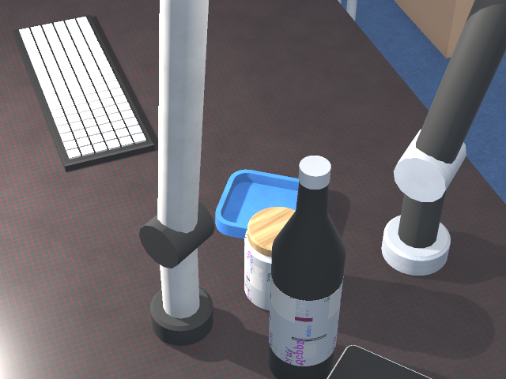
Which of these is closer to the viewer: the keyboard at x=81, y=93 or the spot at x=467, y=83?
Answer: The spot at x=467, y=83.
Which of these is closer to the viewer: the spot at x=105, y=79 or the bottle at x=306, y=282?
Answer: The bottle at x=306, y=282.
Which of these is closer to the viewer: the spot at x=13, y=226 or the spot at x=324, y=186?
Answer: The spot at x=324, y=186.
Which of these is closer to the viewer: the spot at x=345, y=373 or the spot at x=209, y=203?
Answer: The spot at x=345, y=373.
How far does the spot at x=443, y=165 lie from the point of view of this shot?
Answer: ~111.6 centimeters.
